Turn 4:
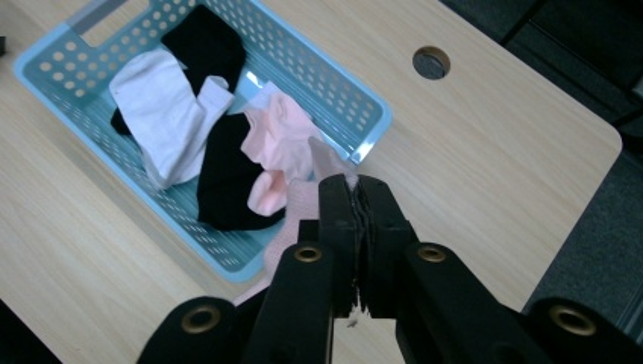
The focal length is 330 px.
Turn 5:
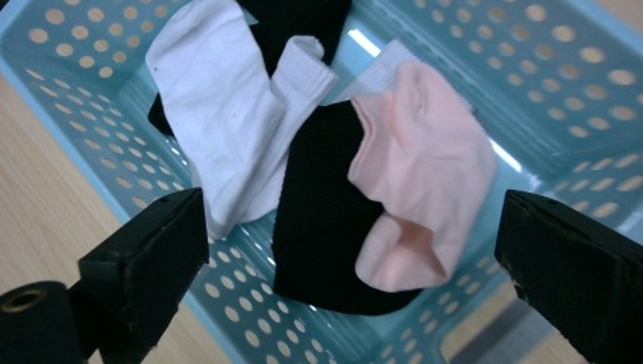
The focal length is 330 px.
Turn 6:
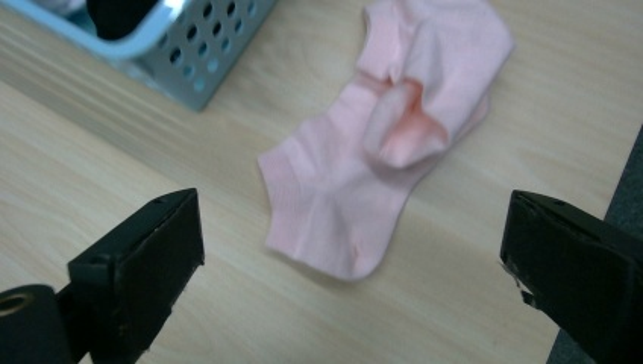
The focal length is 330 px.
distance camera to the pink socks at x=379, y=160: 19.5cm
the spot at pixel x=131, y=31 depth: 20.6cm
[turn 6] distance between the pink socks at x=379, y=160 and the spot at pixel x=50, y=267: 21.7cm
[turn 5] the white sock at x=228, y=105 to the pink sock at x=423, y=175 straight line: 12.8cm
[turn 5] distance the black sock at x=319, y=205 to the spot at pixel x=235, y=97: 8.6cm
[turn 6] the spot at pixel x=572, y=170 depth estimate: 20.0cm
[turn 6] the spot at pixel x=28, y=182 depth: 22.0cm
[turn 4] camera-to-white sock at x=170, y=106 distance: 35.5cm
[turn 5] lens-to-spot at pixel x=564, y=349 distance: 19.5cm
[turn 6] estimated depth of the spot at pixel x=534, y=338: 18.3cm
